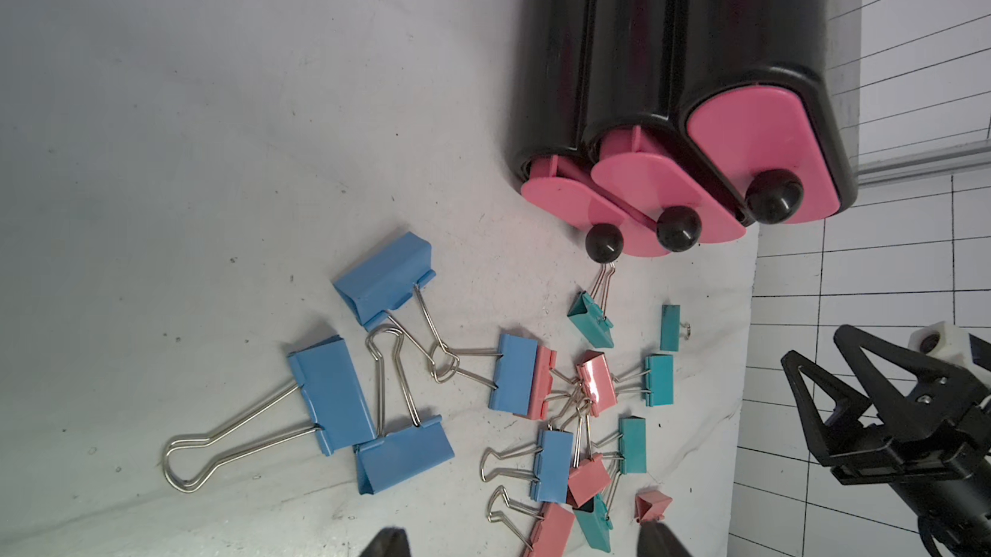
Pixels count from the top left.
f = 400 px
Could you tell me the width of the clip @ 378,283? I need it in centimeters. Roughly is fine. 3
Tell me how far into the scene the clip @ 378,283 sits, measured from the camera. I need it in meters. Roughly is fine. 0.21
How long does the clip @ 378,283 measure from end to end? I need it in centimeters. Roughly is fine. 5
